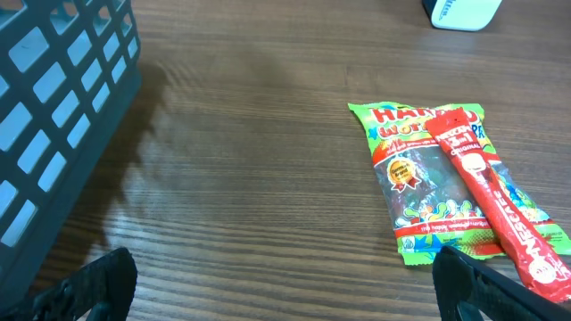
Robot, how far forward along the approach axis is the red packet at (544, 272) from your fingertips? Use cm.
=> Depth-wise, along the approach, the red packet at (544, 272) lies in front of the fingers by 7.0 centimetres.
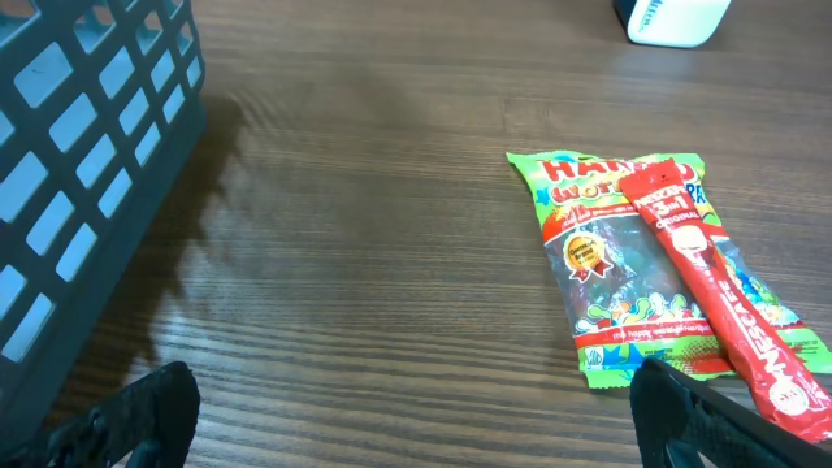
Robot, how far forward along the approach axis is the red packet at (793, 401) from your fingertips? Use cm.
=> Depth-wise, along the approach, the red packet at (793, 401) lies in front of the fingers by 6.9 centimetres.
